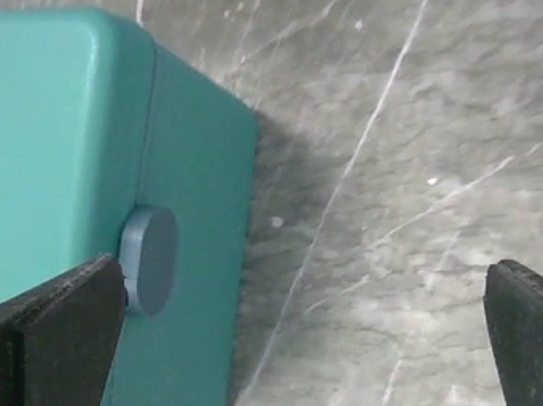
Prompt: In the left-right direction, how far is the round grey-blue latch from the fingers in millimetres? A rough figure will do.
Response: 73 left

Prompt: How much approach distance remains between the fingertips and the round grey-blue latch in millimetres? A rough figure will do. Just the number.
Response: 66

